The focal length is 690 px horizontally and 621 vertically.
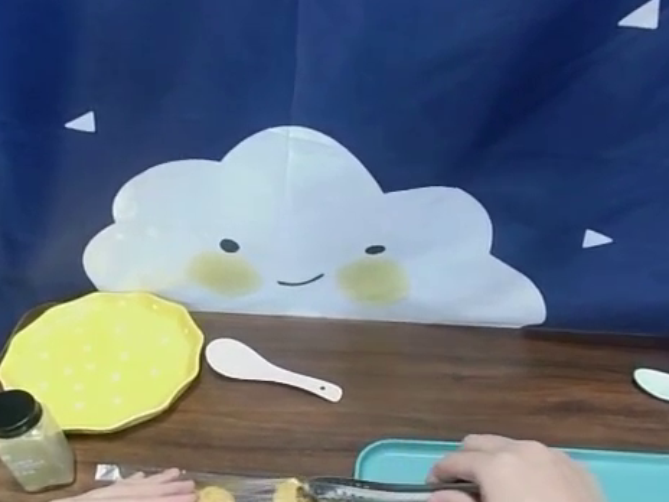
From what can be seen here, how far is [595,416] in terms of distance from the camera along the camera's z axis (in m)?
0.625

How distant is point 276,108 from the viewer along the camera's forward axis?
55.6 centimetres

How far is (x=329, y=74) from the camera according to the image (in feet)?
1.739

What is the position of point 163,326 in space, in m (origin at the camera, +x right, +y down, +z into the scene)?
(-0.182, 0.089, 0.721)

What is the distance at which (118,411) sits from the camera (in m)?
0.630

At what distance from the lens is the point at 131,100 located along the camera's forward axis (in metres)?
0.552

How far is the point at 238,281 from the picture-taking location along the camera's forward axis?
28.05 inches

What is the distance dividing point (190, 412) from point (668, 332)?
0.489 metres

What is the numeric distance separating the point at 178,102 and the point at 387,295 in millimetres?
287

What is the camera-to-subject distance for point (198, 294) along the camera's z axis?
73.4cm

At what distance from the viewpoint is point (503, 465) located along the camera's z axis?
0.411m

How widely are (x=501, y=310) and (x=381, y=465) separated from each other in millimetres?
222

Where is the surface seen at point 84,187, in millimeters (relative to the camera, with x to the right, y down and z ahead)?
(-227, -62, 631)

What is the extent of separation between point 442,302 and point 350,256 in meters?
0.112

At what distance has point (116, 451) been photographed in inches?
23.81

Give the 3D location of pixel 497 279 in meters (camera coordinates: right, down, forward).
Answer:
(0.152, 0.032, 0.658)
